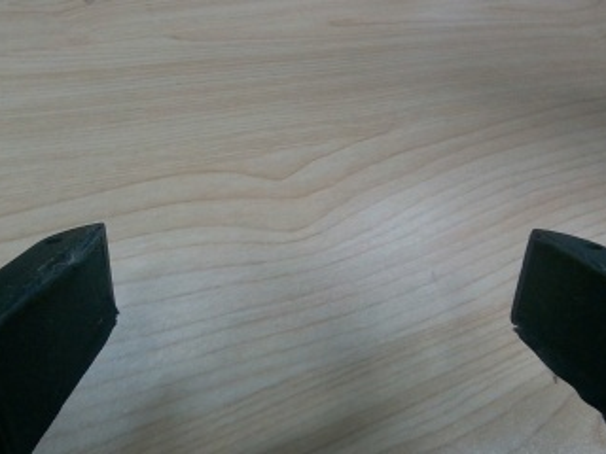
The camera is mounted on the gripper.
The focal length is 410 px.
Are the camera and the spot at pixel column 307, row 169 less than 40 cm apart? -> yes
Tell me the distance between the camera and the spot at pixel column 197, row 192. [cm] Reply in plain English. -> Close to 15.5 cm.
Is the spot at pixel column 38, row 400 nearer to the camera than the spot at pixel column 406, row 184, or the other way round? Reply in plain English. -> The spot at pixel column 38, row 400, by the look of it.
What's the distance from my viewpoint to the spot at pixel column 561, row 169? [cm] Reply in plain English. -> Looks like 19.0 cm.
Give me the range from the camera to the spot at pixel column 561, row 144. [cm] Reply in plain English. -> Somewhere near 20.1 cm.
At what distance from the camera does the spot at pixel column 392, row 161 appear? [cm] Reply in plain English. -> The depth is 17.9 cm.
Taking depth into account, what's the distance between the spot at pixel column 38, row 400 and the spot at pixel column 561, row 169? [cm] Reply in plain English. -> 20.9 cm
